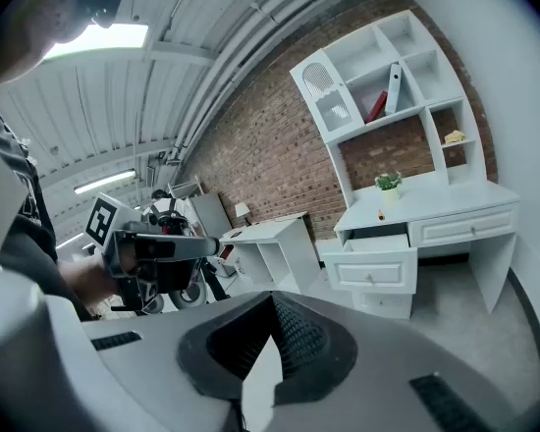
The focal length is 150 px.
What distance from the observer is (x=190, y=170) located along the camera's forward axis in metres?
3.130

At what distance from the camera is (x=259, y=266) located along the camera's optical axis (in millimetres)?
1951

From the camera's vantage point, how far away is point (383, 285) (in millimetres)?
483

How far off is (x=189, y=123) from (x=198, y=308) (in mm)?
2527

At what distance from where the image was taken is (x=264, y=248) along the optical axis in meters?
1.494

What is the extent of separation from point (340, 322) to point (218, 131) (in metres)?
2.597

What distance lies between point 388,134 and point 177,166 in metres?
4.023

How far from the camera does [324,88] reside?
810mm

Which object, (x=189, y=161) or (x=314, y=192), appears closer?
(x=314, y=192)

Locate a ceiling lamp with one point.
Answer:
(99, 38)

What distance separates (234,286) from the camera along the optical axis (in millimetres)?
2100

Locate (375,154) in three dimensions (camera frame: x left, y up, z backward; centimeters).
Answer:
(-86.3, 51.3, -101.1)

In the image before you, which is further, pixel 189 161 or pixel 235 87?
pixel 189 161

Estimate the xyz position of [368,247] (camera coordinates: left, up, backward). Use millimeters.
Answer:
(-586, -188, -766)

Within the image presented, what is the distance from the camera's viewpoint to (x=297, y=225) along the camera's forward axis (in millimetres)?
1463

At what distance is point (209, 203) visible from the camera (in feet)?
8.203

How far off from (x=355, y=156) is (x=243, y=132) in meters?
1.407

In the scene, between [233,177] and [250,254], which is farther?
[233,177]
